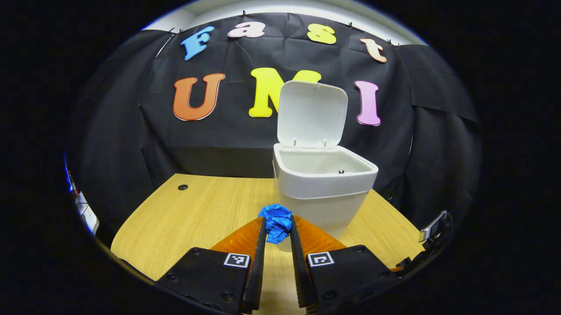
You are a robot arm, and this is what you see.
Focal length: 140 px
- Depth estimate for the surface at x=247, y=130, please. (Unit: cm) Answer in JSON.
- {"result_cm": 64.5}
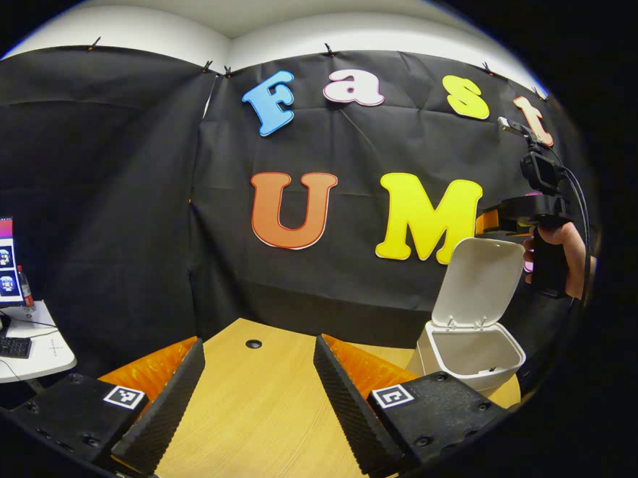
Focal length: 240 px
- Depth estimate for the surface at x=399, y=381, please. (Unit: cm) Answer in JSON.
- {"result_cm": 8.5}
